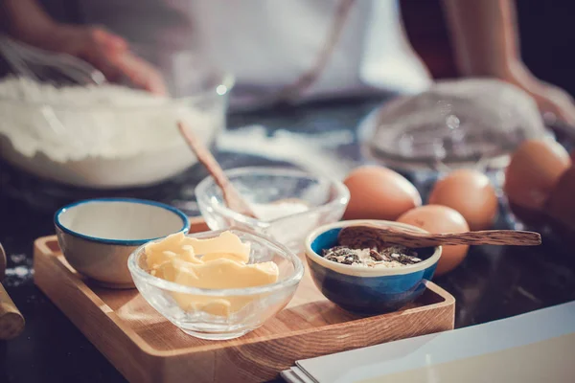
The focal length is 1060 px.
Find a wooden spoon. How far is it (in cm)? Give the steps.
Pixel: (432, 238)
Opposite edges: (338, 236), (540, 238)
Size in the image = √((540 - 338)² + (238 - 236)²) = 202 px
Real size ≈ 13.7 cm
Distance = focal length · real size / size in the image = 1060 · 13.7 / 202 = 71.9 cm
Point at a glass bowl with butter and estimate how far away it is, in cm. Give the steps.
Pixel: (216, 281)
Opposite edges: (133, 279), (298, 282)
Size in the image = √((298 - 133)² + (282 - 279)²) = 165 px
Real size ≈ 10.1 cm
Distance = focal length · real size / size in the image = 1060 · 10.1 / 165 = 64.9 cm
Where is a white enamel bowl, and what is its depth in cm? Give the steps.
Pixel: (112, 235)
Opposite edges: (61, 248), (185, 215)
Size in the image = √((185 - 61)² + (248 - 215)²) = 128 px
Real size ≈ 9.2 cm
Distance = focal length · real size / size in the image = 1060 · 9.2 / 128 = 76.2 cm
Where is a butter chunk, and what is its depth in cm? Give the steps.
Pixel: (209, 270)
Opposite edges: (147, 257), (275, 281)
Size in the image = √((275 - 147)² + (281 - 257)²) = 130 px
Real size ≈ 8.0 cm
Distance = focal length · real size / size in the image = 1060 · 8.0 / 130 = 65.2 cm
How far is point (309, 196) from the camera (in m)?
0.873
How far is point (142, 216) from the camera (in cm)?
77.8
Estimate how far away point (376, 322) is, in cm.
68.1
